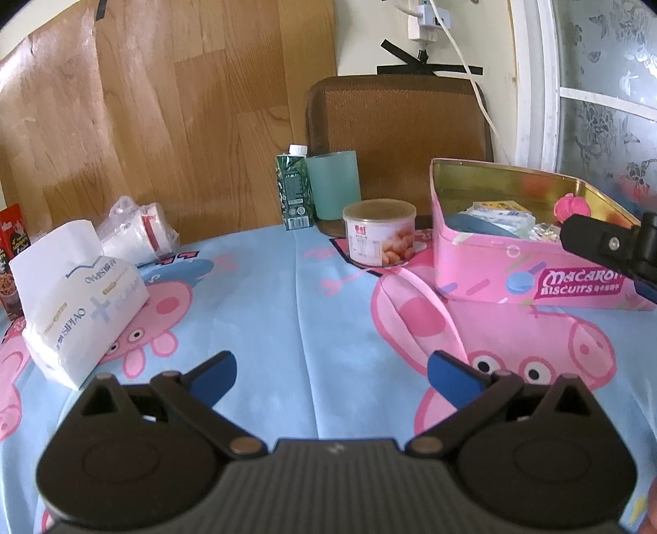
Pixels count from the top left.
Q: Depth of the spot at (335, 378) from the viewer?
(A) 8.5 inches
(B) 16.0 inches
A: A
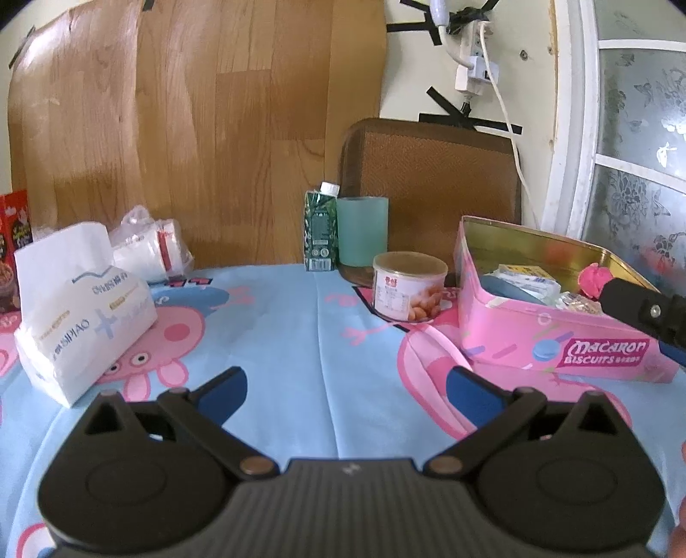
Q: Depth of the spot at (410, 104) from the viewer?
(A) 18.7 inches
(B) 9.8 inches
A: A
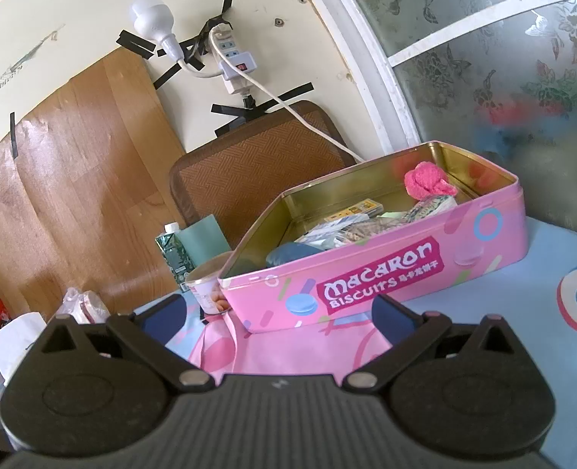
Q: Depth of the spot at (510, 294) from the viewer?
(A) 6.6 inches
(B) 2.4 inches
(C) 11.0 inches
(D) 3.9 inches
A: A
